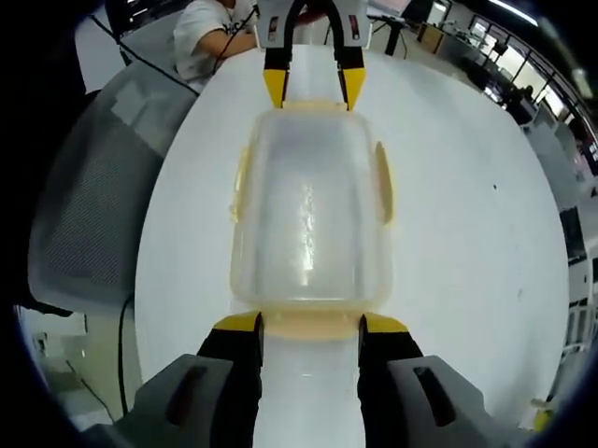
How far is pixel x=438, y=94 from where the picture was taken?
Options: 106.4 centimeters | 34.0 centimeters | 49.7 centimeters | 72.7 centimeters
34.0 centimeters
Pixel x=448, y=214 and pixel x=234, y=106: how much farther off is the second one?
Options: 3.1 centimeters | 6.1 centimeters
6.1 centimeters
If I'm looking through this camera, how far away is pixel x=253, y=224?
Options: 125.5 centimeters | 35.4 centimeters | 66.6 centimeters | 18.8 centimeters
18.8 centimeters
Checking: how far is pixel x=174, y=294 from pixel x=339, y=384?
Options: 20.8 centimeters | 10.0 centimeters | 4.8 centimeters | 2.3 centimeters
20.8 centimeters
